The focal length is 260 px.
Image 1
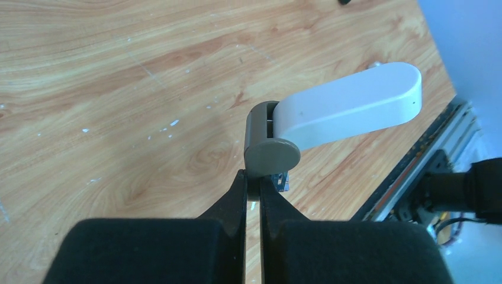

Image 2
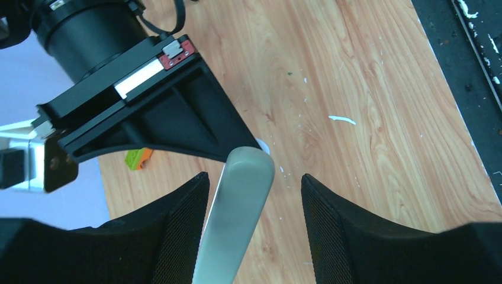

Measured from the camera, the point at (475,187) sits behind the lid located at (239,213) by 10 cm.
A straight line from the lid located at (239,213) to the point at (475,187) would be 25 cm long.
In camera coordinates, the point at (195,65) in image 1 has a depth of 26 cm.
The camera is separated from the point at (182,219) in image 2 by 10 cm.
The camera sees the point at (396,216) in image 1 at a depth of 38 cm.
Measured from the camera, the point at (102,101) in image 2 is 15 cm away.
